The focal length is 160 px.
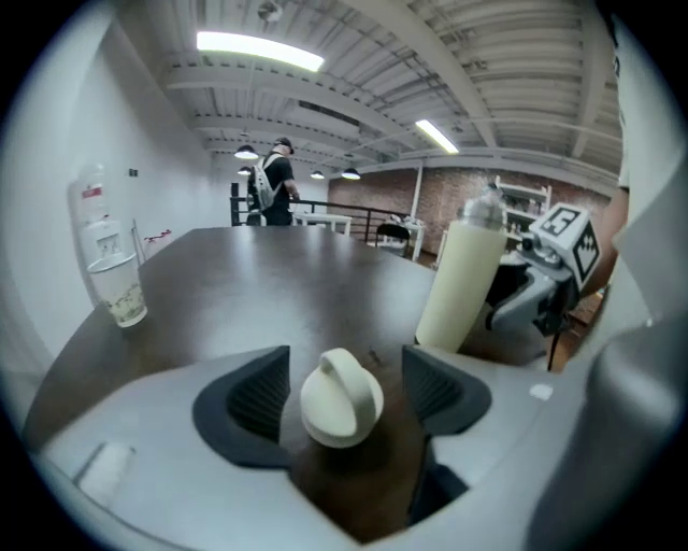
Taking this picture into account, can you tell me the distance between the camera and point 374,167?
175.49 inches

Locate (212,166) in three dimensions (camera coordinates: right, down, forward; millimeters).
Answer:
(-4233, -3353, 3758)

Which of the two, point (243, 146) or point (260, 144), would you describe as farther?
point (260, 144)

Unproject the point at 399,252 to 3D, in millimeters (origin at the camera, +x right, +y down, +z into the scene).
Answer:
(728, -250, 2086)

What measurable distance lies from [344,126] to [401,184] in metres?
2.18

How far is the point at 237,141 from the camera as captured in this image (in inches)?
134.84

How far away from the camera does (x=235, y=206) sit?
214.0 centimetres

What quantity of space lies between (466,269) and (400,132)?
3428mm

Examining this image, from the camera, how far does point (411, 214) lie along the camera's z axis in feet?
12.68

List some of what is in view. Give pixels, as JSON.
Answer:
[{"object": "lid", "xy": [340, 398]}]

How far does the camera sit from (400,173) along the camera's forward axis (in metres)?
3.90

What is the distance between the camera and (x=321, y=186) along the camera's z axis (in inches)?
208.11

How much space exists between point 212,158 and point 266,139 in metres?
2.01

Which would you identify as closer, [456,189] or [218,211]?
[456,189]

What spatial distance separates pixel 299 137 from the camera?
3.05 metres

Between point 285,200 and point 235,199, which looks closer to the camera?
point 285,200

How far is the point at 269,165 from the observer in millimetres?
1197

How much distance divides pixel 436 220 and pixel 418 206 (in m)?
0.62
